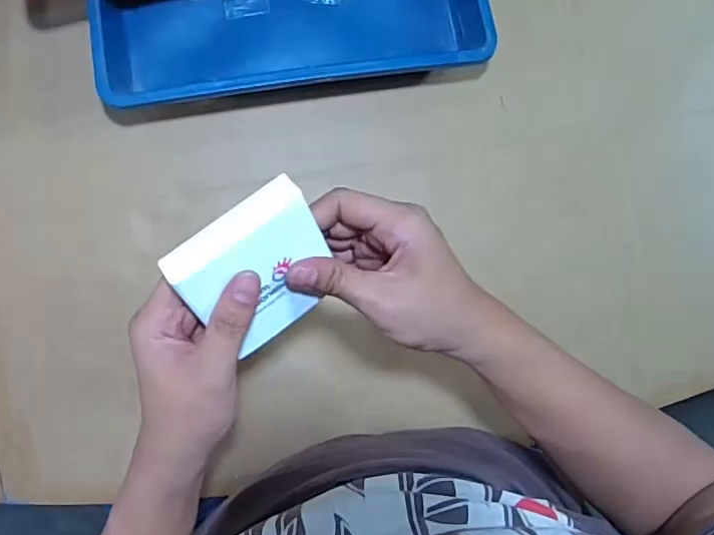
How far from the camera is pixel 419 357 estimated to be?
0.543 meters

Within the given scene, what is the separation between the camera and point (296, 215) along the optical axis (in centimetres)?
33.7

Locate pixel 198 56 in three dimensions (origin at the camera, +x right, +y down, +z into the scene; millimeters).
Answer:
(-135, -186, 510)

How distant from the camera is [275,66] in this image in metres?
0.509

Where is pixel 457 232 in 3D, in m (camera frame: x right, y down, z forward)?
(0.090, -0.029, 0.543)

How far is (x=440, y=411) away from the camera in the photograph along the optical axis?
1.778ft

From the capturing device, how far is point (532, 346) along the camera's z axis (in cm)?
40.2

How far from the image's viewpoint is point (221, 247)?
1.070ft

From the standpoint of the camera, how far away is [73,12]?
19.76 inches

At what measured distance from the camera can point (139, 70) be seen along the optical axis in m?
0.503

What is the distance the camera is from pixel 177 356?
0.344 meters

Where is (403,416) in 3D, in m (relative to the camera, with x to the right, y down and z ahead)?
(0.045, 0.130, 0.539)
